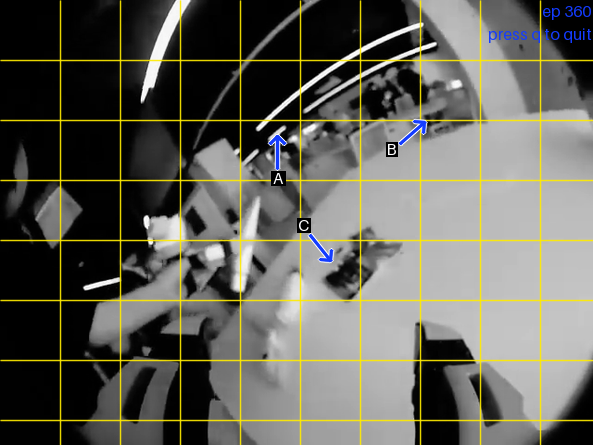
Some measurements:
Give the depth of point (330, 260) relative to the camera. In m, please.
That's 0.48 metres.
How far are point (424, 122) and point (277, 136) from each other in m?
About 3.52 metres.
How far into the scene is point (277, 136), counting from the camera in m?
The camera is 4.57 metres from point (277, 136).
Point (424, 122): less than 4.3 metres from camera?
yep
